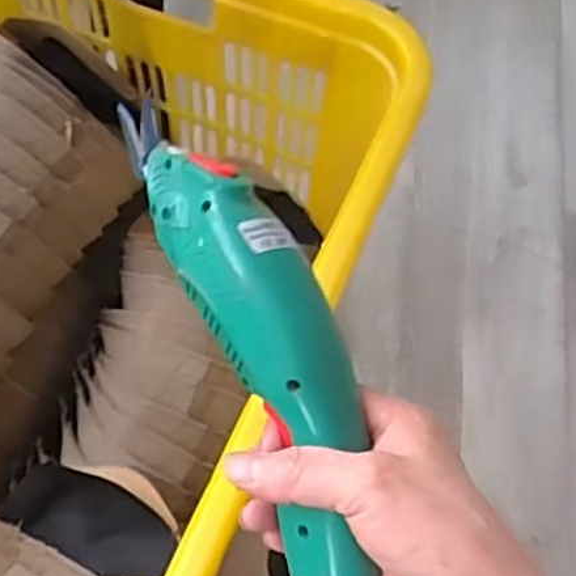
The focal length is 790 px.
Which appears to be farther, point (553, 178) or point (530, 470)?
point (553, 178)

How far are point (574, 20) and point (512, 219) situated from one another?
16.05 inches

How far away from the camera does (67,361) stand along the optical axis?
78.4 centimetres

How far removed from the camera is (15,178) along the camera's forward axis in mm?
673

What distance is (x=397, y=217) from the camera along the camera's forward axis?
1.053 meters

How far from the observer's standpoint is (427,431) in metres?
0.305

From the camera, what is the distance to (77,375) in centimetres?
76.9

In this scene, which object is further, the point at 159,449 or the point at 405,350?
the point at 405,350

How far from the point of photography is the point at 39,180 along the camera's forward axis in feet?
2.239

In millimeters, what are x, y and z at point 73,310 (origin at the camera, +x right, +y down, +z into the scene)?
(-216, 23, 788)

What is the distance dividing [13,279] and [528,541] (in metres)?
0.596

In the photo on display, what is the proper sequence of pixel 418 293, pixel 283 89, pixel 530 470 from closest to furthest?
pixel 283 89, pixel 530 470, pixel 418 293

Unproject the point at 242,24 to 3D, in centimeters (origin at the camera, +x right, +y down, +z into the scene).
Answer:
(-4.0, -23.3, 70.9)

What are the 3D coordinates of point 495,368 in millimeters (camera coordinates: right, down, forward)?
(246, 96, 934)

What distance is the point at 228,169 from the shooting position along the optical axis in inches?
13.00

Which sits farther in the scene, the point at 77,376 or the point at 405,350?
the point at 405,350

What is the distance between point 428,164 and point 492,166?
8.7 centimetres

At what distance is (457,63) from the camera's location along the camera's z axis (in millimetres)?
1222

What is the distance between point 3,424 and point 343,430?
20.10 inches

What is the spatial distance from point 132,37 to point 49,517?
0.454 metres

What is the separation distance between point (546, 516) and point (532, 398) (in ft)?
0.450

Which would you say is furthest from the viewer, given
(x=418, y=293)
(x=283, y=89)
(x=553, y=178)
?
(x=553, y=178)

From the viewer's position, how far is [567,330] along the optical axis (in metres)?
0.975
